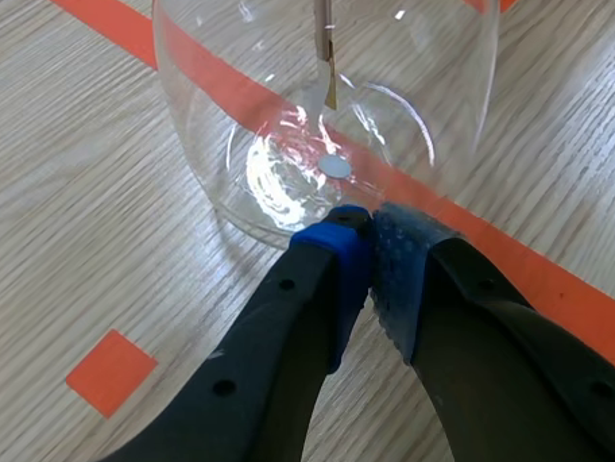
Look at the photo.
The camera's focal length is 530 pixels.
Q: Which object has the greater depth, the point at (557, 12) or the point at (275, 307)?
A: The point at (557, 12)
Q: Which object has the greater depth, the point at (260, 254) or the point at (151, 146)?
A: The point at (151, 146)
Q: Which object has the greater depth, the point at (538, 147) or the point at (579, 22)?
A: The point at (579, 22)
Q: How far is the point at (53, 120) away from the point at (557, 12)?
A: 21.5 cm
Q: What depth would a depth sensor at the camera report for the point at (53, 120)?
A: 21.3 cm
